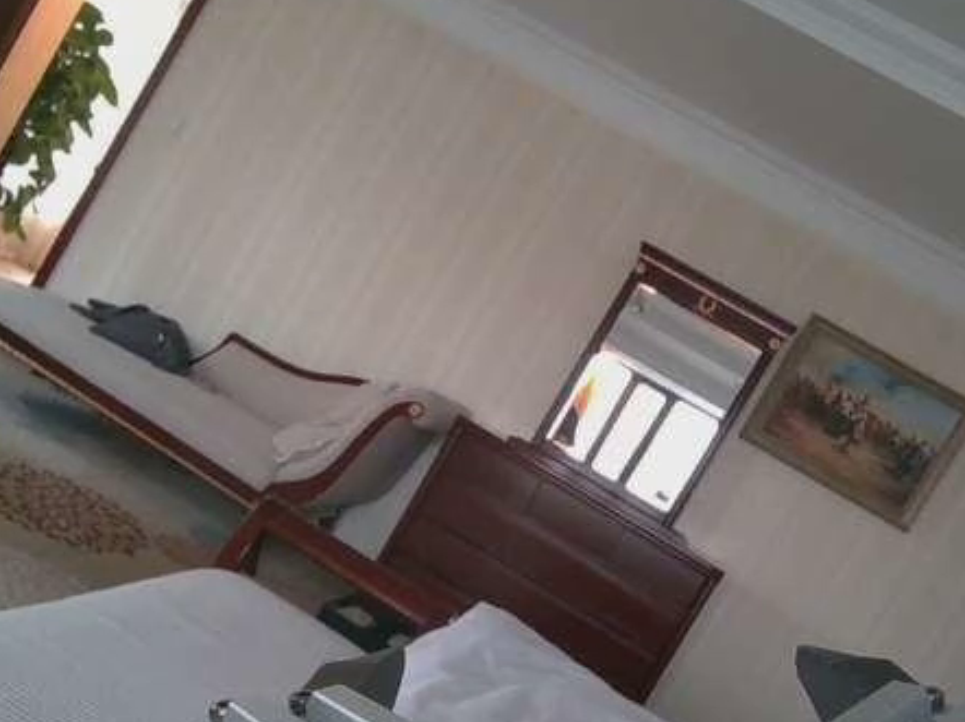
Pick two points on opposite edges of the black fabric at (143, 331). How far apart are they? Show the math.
Actual span ≈ 50.8 cm
Opposite edges: (87, 301), (191, 357)
Apparent span = sqrt((191 - 87)^2 + (357 - 301)^2) = 118 px
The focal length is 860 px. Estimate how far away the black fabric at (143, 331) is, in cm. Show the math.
Depth = focal length * actual span / apparent span = 860 * 50.8 / 118 = 370.2 cm
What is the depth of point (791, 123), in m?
3.248
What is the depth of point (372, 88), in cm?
381.2
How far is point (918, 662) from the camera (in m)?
3.541
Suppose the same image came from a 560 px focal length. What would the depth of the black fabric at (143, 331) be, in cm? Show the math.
Depth = focal length * actual span / apparent span = 560 * 50.8 / 118 = 241.1 cm
